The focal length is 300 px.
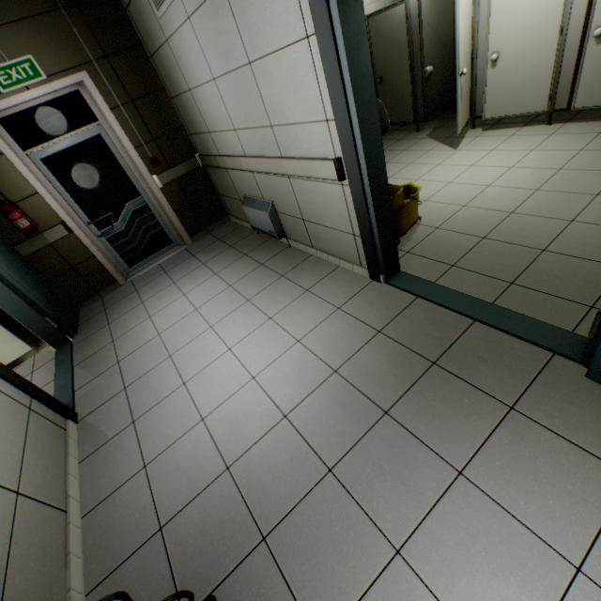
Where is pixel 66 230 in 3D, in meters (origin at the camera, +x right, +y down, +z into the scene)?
(-3.27, -0.98, 4.19)

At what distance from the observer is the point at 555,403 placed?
5.54 feet

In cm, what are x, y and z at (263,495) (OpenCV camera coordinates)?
(-22, 118, 182)

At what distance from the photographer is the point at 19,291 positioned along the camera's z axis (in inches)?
139

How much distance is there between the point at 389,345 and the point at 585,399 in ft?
3.72

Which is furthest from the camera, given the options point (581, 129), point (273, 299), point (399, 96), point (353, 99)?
point (399, 96)

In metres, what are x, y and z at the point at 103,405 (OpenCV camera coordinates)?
(-1.89, 1.00, 2.88)

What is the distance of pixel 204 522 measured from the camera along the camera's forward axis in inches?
71.3

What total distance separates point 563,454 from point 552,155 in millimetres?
3749

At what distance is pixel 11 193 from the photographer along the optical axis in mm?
3785

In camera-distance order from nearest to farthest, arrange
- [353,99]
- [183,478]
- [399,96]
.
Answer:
[353,99] < [183,478] < [399,96]

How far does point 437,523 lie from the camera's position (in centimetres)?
147

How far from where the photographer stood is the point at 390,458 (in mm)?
1747

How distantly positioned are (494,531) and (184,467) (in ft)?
6.13

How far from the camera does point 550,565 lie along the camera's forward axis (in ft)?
4.12

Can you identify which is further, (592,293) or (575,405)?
(592,293)

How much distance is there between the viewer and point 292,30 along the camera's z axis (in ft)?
6.51

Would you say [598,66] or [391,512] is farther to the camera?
[598,66]

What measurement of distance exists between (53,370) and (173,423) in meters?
2.28

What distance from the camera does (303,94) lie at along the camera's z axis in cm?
225

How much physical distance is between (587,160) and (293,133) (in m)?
3.34

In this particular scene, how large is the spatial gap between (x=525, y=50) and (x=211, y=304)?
17.2 ft

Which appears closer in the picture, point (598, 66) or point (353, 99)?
point (353, 99)
